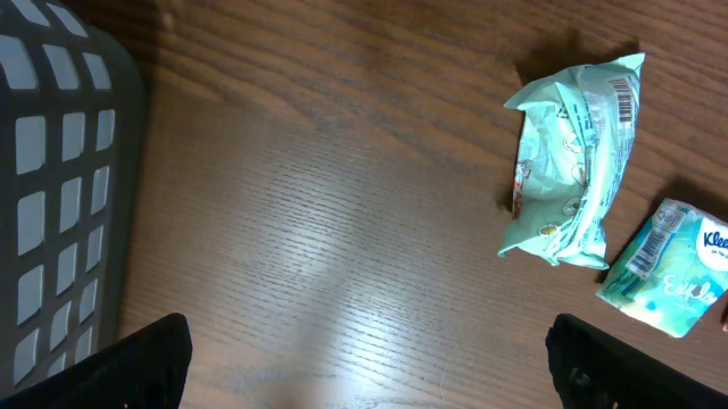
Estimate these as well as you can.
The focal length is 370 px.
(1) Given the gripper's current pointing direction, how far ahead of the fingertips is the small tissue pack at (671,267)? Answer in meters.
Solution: ~0.10m
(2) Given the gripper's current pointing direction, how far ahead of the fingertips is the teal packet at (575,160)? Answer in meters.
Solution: ~0.11m
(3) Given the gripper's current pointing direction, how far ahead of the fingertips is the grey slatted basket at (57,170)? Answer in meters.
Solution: ~0.08m
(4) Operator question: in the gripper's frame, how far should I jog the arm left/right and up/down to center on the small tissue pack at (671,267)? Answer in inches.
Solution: right 7in, down 2in
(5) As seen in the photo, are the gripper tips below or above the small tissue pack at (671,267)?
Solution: below
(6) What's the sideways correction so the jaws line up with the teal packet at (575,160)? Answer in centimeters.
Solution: right 11cm
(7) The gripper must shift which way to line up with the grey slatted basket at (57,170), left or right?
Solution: left
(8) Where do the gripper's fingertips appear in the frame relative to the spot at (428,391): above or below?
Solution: above
